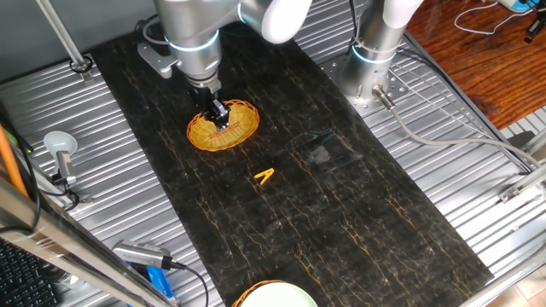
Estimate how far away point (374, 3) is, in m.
0.94
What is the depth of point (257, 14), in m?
0.65
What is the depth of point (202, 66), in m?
0.76
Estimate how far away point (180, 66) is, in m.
0.76
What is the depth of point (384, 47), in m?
1.03
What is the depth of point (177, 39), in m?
0.69
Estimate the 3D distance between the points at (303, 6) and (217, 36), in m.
0.19
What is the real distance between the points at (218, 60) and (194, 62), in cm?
5.7
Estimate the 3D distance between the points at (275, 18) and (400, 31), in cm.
48.3
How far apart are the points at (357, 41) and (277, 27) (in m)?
0.48
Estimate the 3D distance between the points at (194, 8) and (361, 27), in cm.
53.5
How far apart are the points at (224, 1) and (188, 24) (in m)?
0.07
